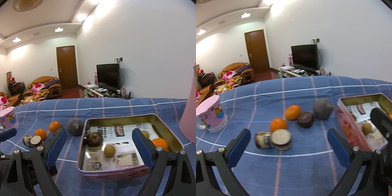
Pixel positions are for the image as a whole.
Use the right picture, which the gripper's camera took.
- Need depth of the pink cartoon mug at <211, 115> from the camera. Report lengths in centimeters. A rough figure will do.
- 17 centimetres
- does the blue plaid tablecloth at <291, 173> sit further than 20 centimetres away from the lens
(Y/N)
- N
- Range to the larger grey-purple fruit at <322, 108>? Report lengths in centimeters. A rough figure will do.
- 19 centimetres
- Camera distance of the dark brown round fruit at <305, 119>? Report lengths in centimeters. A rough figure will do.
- 19 centimetres
